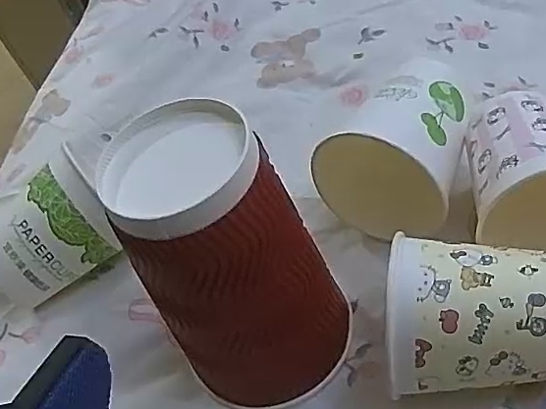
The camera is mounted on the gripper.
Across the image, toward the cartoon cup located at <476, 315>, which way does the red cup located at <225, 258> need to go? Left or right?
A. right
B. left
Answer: A.
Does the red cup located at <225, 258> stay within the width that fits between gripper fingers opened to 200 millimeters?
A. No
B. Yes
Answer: B.
